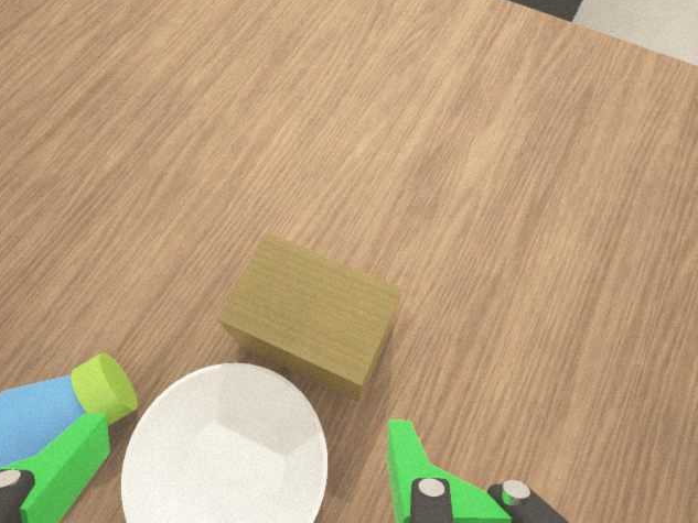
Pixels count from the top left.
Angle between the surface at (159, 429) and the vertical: 45°
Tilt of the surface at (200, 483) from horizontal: 0°
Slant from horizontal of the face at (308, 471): 45°
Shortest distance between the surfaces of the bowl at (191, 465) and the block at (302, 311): 0.7 cm
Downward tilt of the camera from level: 66°
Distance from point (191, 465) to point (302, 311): 9.0 cm
